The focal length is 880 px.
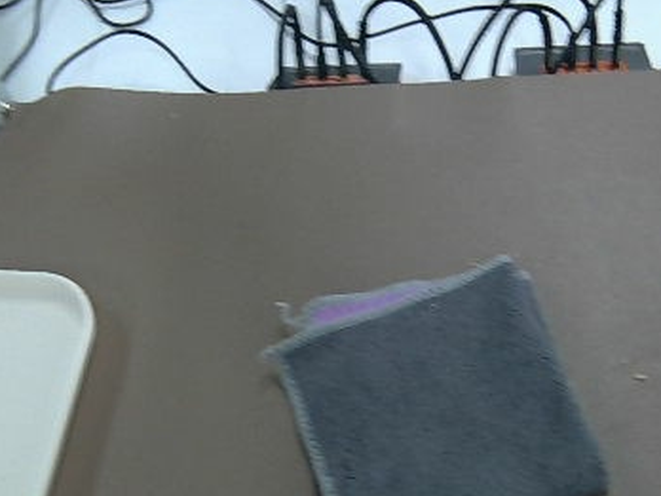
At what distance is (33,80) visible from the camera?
0.716 m

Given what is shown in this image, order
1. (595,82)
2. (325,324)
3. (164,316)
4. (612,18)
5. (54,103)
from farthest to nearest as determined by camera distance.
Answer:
1. (612,18)
2. (54,103)
3. (595,82)
4. (164,316)
5. (325,324)

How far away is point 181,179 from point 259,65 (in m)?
0.215

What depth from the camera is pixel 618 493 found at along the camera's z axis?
370 millimetres

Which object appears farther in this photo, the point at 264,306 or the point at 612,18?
the point at 612,18

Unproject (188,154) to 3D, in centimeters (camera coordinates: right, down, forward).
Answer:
(-8.0, -5.2, 51.2)

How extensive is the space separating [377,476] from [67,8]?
1.760ft

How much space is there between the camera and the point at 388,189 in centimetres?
47.9

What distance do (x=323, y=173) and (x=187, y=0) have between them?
31.8 cm

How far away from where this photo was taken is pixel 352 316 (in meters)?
0.427

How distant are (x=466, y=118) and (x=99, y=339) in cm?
23.2

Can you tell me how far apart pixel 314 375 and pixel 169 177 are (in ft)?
0.516

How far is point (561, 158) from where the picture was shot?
0.473 m

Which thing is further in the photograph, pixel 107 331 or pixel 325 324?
pixel 107 331

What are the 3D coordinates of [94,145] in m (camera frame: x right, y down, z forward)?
(-0.136, -0.059, 0.524)

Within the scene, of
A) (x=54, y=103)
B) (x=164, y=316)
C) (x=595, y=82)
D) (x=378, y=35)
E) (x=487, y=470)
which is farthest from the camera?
(x=378, y=35)

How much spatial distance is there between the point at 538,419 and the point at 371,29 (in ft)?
1.269

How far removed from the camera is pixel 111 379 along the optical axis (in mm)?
440

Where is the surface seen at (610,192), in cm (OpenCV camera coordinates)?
(14.7, -2.9, 45.6)

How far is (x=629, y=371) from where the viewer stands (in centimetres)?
40.0

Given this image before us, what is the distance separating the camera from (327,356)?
0.417 meters

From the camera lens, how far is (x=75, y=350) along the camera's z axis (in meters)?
0.450

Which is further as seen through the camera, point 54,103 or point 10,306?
point 54,103
